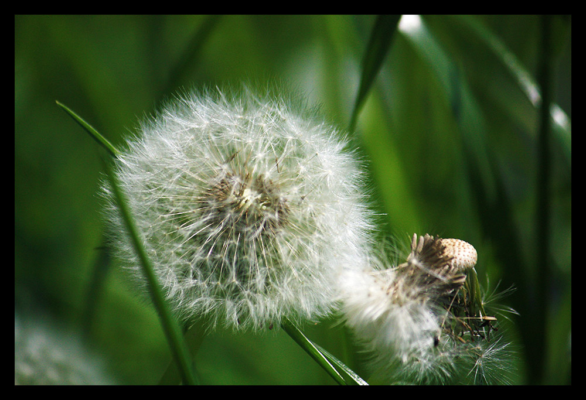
From the dandelion seed @ (242, 207) to point (444, 73) it is 0.063 metres.
The dried seed head @ (459, 253) has a depth from the camera of 0.068 metres.
The dandelion seed @ (242, 207) is at a depth of 0.079 metres.
The distance from the dried seed head @ (459, 253) to point (377, 143) is 0.054 metres.
The depth at point (377, 143) is 0.116 metres.
Relative to the camera, point (444, 73) sits at a depth of 0.107 metres.
In this image, the depth of point (287, 221) is roughly 0.081 metres.
